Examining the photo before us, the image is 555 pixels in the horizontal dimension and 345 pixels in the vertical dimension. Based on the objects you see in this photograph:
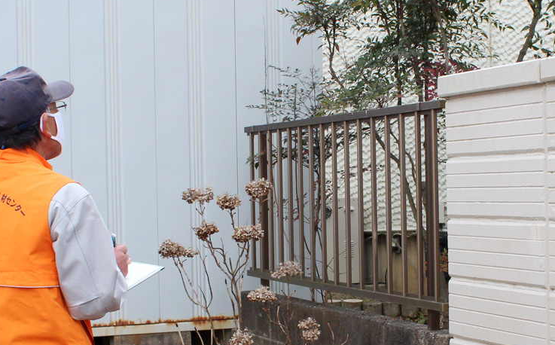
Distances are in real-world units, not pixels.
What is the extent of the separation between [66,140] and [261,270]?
4.95ft

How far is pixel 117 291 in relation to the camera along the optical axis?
2543 millimetres

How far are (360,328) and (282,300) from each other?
0.99 meters

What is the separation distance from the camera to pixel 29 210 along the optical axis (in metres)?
2.46

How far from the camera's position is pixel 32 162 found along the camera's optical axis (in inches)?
102

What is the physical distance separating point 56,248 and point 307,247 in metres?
3.35

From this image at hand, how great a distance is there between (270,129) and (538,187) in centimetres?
246

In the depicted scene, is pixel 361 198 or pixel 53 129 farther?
pixel 361 198

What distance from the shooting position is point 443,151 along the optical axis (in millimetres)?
6282

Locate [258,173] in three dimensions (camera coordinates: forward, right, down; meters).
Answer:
(5.70, -0.13, 0.01)

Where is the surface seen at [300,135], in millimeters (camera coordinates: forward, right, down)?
(5062, 133, -216)

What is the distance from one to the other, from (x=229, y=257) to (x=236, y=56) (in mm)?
1376

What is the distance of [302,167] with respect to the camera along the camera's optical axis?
5109 millimetres

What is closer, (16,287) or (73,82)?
(16,287)

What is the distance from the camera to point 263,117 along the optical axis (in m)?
5.92

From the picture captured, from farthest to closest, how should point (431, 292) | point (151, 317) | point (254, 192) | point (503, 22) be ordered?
point (503, 22) > point (151, 317) > point (254, 192) > point (431, 292)

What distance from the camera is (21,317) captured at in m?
2.48

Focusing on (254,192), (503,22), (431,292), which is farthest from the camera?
(503,22)

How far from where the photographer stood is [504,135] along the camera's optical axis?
3.35 meters

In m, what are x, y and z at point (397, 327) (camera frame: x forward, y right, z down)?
(4.01, 0.56, 0.72)

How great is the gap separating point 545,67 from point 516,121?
247 mm

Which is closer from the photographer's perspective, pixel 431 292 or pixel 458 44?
pixel 431 292

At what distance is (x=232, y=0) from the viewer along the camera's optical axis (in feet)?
19.3
